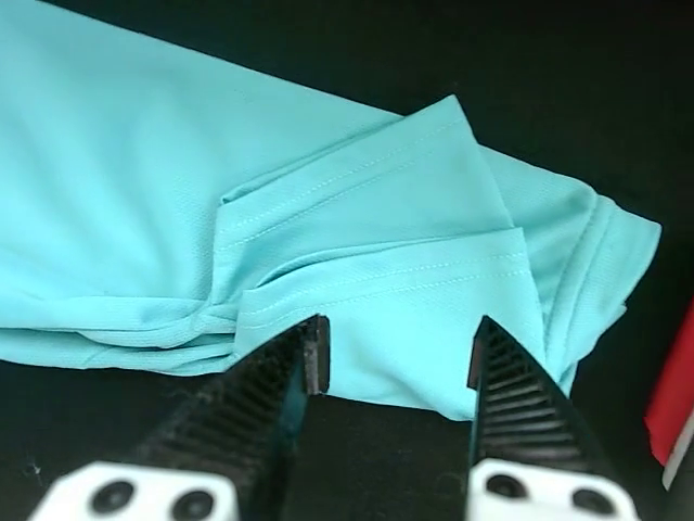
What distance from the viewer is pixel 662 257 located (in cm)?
22.6

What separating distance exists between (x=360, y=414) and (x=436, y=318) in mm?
63

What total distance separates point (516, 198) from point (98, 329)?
0.19 m

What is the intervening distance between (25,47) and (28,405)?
0.16 metres

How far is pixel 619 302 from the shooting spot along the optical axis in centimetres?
22.3

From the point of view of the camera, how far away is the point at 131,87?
0.20 m

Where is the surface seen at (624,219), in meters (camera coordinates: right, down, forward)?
(0.124, -0.015, 0.217)

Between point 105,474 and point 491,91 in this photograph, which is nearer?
point 105,474

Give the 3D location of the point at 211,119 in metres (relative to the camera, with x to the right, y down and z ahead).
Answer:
(-0.054, -0.055, 0.206)

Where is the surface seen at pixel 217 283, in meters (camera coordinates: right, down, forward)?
(-0.053, 0.013, 0.211)

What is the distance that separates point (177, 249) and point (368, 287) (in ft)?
0.28

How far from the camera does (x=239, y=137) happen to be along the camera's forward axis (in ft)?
0.68

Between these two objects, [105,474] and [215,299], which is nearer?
[105,474]

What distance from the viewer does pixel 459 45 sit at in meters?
0.21

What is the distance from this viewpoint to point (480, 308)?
0.21 m

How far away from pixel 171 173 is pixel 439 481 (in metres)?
0.19

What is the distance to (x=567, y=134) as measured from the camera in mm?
215

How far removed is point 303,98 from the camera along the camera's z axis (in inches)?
8.15

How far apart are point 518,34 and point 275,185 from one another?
0.12 metres

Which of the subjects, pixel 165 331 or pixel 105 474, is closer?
pixel 105 474

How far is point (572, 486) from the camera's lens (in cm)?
7.5
